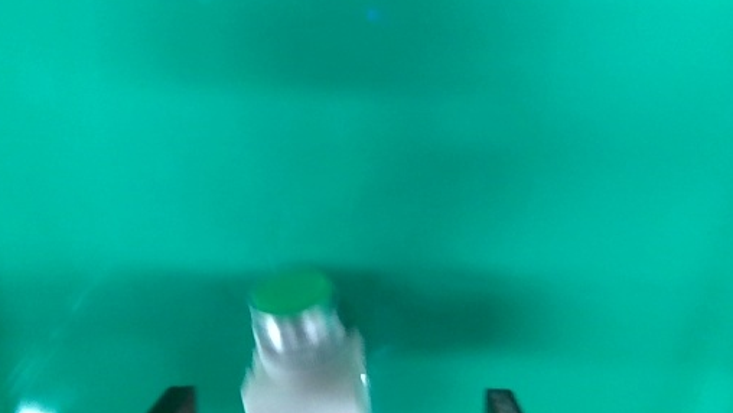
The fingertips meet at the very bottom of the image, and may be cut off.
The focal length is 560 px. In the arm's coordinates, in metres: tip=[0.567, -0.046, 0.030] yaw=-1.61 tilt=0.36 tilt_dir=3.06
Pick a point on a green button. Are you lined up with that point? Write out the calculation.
Green button: pixel (290, 293)
Spot straight below the gripper: (345, 362)
Offset right in the image ≈ -0.018 m
Offset up in the image ≈ 0.019 m
Image right, in the arm's axes = (cos(yaw), sin(yaw)) = (cos(-1.61), sin(-1.61)) = (-0.039, -0.999)
Image up, in the arm's axes = (-sin(yaw), cos(yaw)) = (0.999, -0.039)
Move = offset right × image right + offset up × image up = -0.018 × (-0.039, -0.999) + 0.019 × (0.999, -0.039) = (0.020, 0.017) m
Goal = tip + move = (0.567, -0.046) + (0.020, 0.017) = (0.587, -0.029) m
Length of the move = √(0.020² + 0.017²) = 0.026 m
Lined up (within 0.02 m)? 0.026 ≥ 0.02, so no
